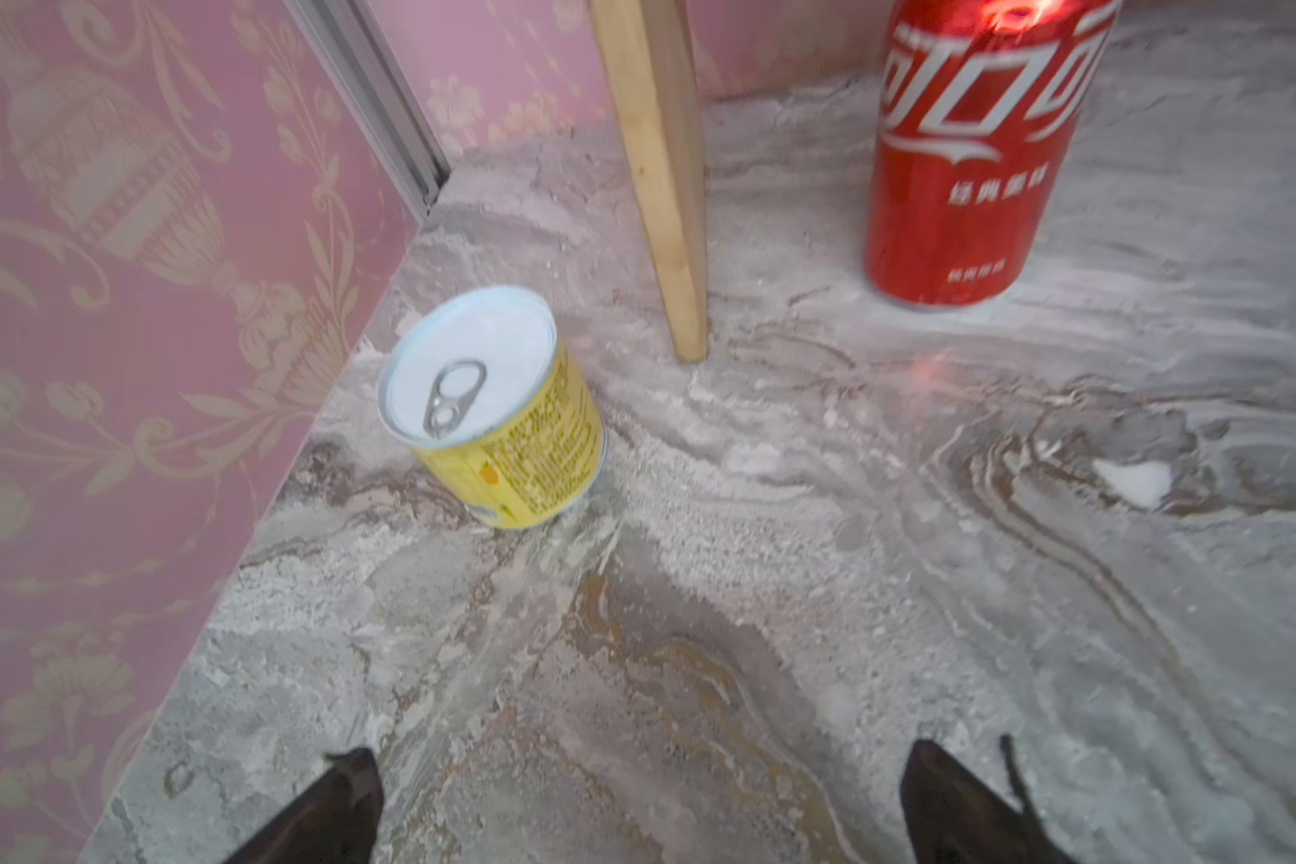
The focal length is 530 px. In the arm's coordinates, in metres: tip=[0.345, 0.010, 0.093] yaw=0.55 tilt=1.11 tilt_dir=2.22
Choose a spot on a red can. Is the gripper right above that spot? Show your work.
Red can: pixel (990, 64)
Spot straight below the gripper: (703, 814)
Error right in the image ≈ 0.113 m
Error up in the image ≈ 0.170 m
Image right, in the arm's axes = (cos(yaw), sin(yaw)) = (cos(0.55), sin(0.55)) = (0.853, 0.523)
Image up, in the arm's axes = (-sin(yaw), cos(yaw)) = (-0.523, 0.853)
Move = error right × image right + error up × image up = 0.113 × (0.853, 0.523) + 0.170 × (-0.523, 0.853) = (0.007, 0.204) m
New position = tip + move = (0.345, 0.010) + (0.007, 0.204) = (0.352, 0.214) m
Length of the move = √(0.007² + 0.204²) = 0.204 m
Lined up (within 0.02 m)? 0.204 ≥ 0.02, so no
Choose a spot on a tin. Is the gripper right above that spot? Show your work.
Tin: pixel (483, 393)
Spot straight below the gripper: (703, 814)
Error right in the image ≈ -0.064 m
Error up in the image ≈ 0.120 m
Image right, in the arm's axes = (cos(yaw), sin(yaw)) = (cos(0.55), sin(0.55)) = (0.853, 0.523)
Image up, in the arm's axes = (-sin(yaw), cos(yaw)) = (-0.523, 0.853)
Move = error right × image right + error up × image up = -0.064 × (0.853, 0.523) + 0.120 × (-0.523, 0.853) = (-0.117, 0.069) m
New position = tip + move = (0.345, 0.010) + (-0.117, 0.069) = (0.228, 0.079) m
Length of the move = √((-0.117)² + 0.069²) = 0.136 m
Lined up (within 0.02 m)? 0.136 ≥ 0.02, so no
